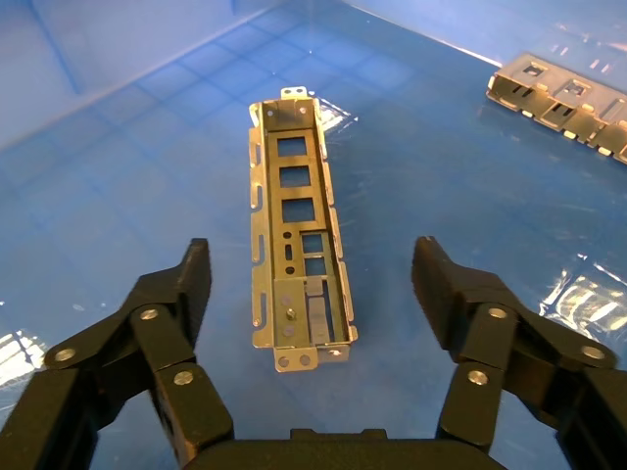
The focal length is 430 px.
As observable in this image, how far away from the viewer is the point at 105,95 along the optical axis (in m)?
0.26

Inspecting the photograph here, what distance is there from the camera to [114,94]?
0.857 feet

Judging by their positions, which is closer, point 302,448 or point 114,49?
point 302,448

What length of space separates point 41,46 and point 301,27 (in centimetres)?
16.5

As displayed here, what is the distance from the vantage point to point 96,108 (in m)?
0.25

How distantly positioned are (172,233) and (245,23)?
0.18 metres

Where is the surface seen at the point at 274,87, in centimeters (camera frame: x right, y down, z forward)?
(-2.5, -9.2, 26.7)

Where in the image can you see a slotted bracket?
(600, 122)

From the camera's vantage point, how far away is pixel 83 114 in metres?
0.25

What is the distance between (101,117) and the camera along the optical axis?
25.0 centimetres

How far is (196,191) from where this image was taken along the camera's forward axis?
0.22 metres

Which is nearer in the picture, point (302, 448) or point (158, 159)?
point (302, 448)

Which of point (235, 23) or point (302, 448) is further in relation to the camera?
point (235, 23)

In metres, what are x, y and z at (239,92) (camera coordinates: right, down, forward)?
(-0.046, -0.088, 0.263)

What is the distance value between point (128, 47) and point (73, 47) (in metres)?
0.03

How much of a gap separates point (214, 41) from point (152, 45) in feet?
0.14

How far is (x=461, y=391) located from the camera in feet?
0.29

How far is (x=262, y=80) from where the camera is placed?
270 mm
